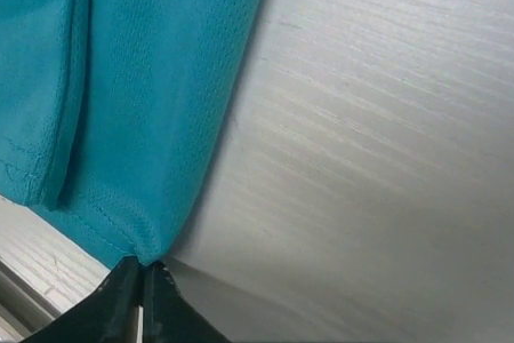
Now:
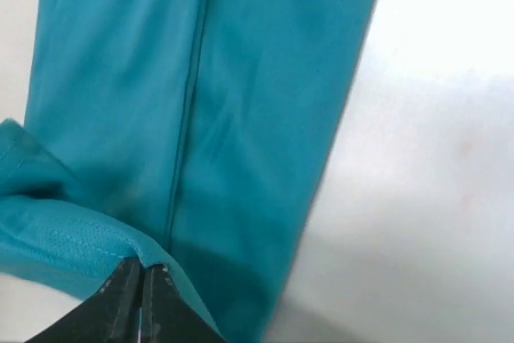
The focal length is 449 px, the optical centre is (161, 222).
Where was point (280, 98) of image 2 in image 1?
out of view
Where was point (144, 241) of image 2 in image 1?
moved
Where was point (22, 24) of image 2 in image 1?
out of view
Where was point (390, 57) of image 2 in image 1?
out of view
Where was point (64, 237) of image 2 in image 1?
moved
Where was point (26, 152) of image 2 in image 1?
moved
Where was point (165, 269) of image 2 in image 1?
on the gripper
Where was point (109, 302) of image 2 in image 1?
on the gripper
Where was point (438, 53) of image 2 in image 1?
out of view
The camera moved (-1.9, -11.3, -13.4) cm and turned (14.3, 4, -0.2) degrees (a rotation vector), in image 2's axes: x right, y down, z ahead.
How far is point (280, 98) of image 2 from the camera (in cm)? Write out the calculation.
Same point in image 1: out of view, so can't triangulate
Depth by eye ≈ 21.7 cm
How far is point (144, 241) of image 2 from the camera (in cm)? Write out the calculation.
Same point in image 1: it moved, so can't triangulate
Depth by eye ≈ 15.0 cm
